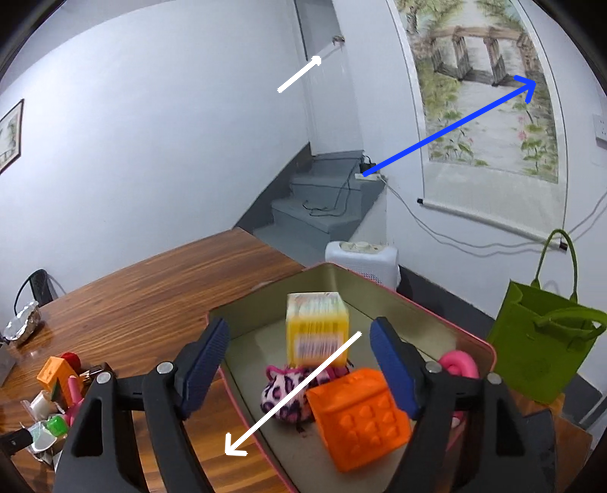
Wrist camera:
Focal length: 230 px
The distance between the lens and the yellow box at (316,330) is 15.9 centimetres.
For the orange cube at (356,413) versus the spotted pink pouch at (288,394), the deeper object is the spotted pink pouch.
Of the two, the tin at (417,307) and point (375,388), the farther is the tin at (417,307).
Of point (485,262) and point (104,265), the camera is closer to point (485,262).
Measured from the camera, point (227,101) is 151.0 centimetres away.
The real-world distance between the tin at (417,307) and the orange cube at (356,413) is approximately 12.7 centimetres.
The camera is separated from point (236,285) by 41.6 centimetres.
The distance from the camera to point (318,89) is 156.4 centimetres.
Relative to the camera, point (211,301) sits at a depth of 37.6 centimetres.
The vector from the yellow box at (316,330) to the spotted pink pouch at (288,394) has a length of 5.5 centimetres.
